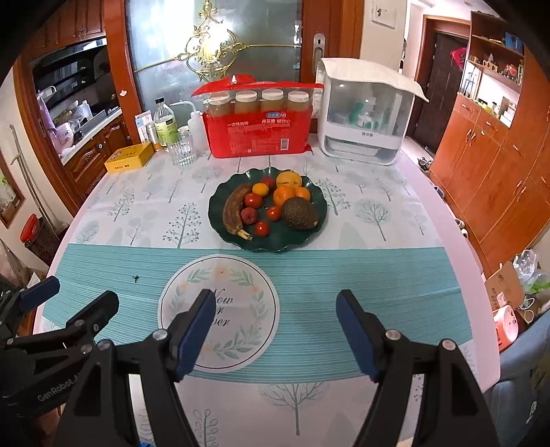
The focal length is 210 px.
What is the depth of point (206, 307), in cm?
9.4
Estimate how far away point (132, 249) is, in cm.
37.2
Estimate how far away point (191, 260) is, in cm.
36.1
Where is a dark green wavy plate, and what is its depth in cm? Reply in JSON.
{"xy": [281, 238], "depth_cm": 38.3}
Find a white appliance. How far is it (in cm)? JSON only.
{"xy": [367, 100], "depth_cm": 43.2}
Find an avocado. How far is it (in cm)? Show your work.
Position in the image: (298, 213)
Edge pixels: (281, 213), (318, 213)
Size in pixels = 318 - 281 = 37 px
Actual size ~ 6.5 cm
Distance = focal length * actual size / size in pixels = 210 * 6.5 / 37 = 36.9 cm
